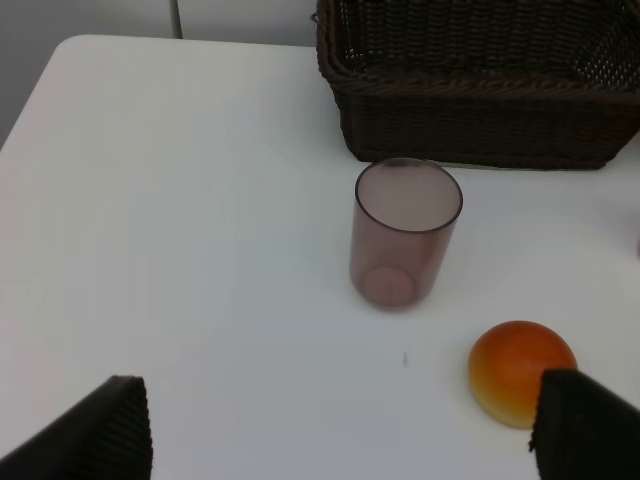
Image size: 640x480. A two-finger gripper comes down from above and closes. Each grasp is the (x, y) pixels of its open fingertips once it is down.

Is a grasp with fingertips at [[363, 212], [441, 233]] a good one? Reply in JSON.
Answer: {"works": false, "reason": "too_narrow"}

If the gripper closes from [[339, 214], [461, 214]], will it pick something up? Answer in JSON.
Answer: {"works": true}

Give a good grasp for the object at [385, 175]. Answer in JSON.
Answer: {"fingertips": [[338, 209], [467, 237]]}

